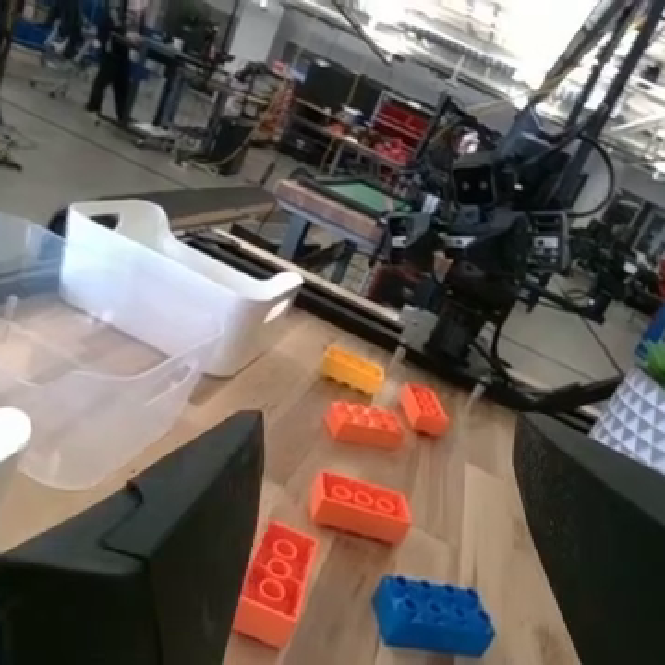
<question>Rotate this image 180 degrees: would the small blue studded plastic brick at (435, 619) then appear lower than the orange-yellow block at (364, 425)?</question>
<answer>no</answer>
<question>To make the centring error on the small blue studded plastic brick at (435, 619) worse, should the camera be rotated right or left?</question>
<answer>left</answer>
